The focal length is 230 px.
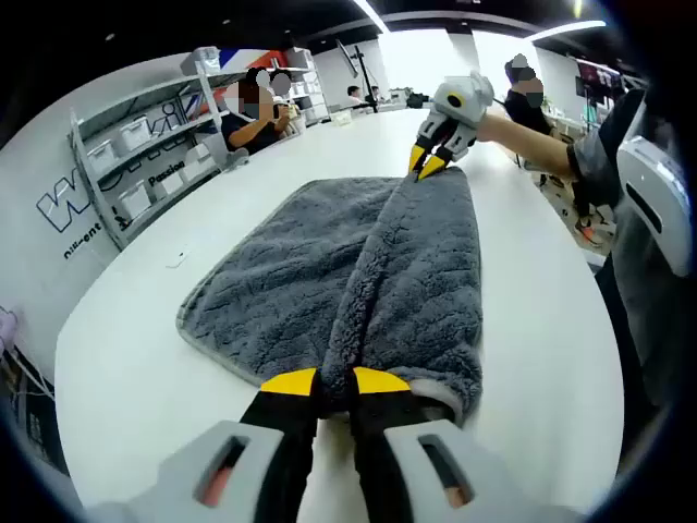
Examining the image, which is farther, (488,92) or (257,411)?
(488,92)

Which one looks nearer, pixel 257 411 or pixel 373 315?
pixel 257 411

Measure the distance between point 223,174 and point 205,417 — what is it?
1.11 meters

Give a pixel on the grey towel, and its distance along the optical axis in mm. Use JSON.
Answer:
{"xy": [328, 272], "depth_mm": 193}

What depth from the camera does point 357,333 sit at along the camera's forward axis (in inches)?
5.05

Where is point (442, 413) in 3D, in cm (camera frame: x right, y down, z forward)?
(5.1, 7.6, 9.2)

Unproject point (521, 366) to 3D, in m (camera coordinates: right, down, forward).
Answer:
(0.120, 0.069, 0.110)

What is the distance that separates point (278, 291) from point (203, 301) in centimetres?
9.4

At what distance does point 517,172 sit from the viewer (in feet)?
1.06

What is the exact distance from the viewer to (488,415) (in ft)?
0.31

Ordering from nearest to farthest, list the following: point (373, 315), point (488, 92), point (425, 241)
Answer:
point (373, 315) → point (425, 241) → point (488, 92)

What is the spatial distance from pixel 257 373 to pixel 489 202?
0.33 m

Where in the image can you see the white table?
[142, 371]

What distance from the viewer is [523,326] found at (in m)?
0.13

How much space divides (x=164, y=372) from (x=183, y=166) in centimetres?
318.4

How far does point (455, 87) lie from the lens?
226 mm

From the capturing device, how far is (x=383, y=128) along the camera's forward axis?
34.07 inches

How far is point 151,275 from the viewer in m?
0.34

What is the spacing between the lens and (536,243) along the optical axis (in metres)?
0.19
